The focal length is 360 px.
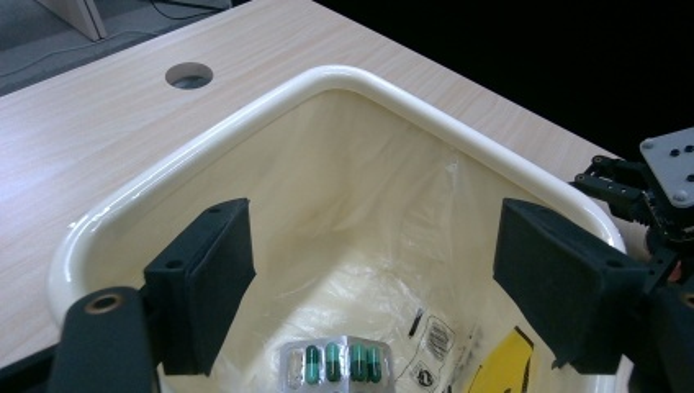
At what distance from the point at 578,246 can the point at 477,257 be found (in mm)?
135

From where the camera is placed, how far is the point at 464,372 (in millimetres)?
221

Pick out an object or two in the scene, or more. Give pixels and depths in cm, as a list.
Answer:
- yellow label [500, 369]: 16.2 cm
- tub [270, 105]: 15.4 cm

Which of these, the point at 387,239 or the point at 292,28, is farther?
the point at 292,28

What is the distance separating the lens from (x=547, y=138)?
42.1 cm

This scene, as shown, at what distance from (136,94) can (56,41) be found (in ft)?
4.811

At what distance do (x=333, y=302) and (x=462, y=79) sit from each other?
35.8 cm

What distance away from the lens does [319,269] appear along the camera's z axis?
0.260 m

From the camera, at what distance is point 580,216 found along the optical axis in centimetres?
15.0

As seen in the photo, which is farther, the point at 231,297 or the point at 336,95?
the point at 336,95

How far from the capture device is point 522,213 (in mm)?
88

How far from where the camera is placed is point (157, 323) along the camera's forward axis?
6.7 centimetres

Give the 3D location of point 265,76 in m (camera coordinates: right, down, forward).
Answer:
(-0.092, -0.139, 0.409)

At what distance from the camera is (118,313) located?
60mm

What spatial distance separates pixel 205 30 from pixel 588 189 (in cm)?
46.4

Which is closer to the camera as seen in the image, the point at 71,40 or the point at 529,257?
the point at 529,257

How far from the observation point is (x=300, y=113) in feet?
0.573

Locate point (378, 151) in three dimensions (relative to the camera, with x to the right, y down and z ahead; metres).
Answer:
(0.019, -0.025, 0.201)
